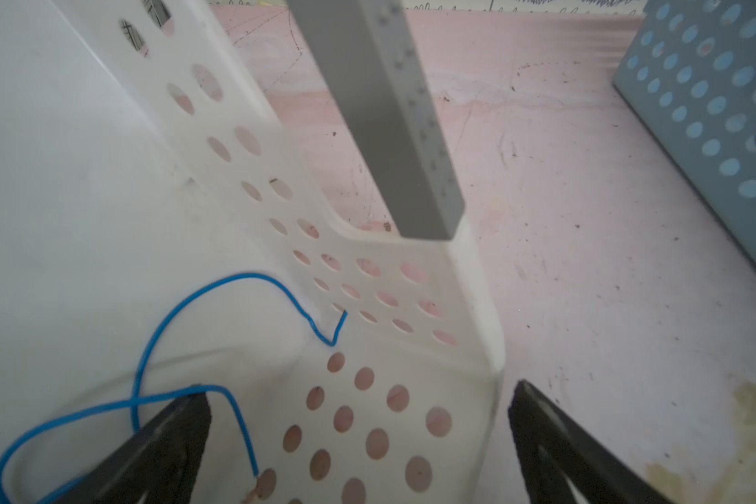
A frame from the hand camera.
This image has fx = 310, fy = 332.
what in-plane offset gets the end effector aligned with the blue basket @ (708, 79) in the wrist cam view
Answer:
7.7 inches right; 3.1 inches up.
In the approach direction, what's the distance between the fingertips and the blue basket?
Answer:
4.9 inches.
